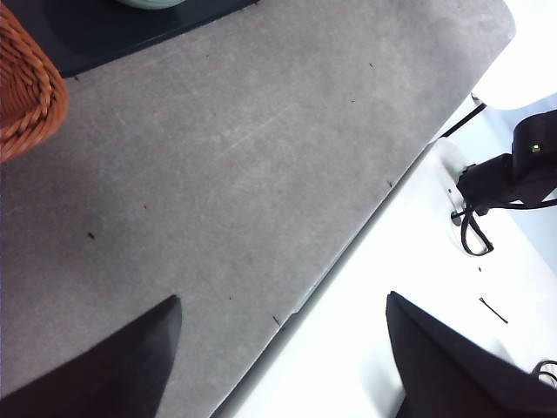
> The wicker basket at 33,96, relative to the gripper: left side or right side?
left
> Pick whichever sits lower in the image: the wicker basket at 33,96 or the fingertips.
the fingertips
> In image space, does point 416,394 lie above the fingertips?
no
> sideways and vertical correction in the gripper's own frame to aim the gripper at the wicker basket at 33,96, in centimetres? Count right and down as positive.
[-14.7, -5.2]
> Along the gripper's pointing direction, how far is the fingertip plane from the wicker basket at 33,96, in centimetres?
13.3
